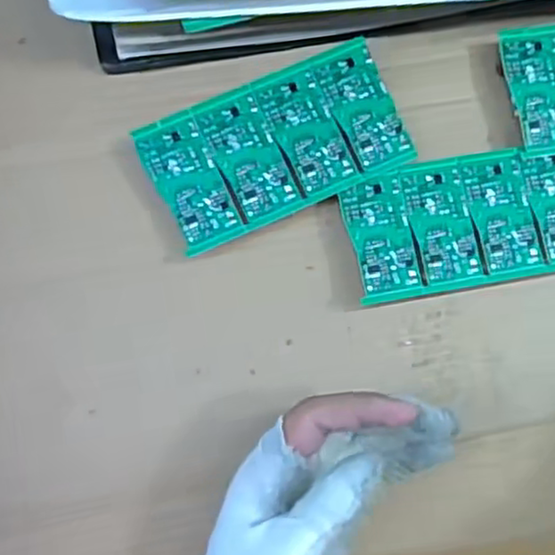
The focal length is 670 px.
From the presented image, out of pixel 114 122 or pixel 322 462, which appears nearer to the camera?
pixel 322 462

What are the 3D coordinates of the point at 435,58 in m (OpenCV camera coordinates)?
(0.093, -0.127, 0.398)

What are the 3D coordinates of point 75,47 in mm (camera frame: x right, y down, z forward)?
(-110, -125, 395)

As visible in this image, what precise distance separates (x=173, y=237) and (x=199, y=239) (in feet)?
0.08

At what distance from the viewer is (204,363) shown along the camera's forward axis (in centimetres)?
36.8

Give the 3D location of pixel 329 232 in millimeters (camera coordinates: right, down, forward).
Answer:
(30, -25, 379)

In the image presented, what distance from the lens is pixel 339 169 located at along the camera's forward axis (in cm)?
36.8

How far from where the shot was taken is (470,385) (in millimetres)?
370

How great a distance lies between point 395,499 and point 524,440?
0.08 metres

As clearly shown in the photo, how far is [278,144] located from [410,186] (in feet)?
0.25

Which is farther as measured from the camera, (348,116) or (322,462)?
(348,116)

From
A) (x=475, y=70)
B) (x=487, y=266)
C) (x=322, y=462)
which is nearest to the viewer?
(x=322, y=462)

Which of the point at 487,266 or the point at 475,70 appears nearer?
the point at 487,266

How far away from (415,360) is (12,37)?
0.28 metres

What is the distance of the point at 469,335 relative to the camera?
0.37 metres

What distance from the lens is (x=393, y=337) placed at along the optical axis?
37.1 centimetres

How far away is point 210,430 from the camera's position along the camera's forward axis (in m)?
0.36

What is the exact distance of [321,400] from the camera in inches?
12.04

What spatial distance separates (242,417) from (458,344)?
0.13 m

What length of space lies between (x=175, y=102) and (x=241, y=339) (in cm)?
14.4

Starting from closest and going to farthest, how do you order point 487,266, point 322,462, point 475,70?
point 322,462
point 487,266
point 475,70

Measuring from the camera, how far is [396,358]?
1.214 ft

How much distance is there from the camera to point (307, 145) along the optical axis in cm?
37.0
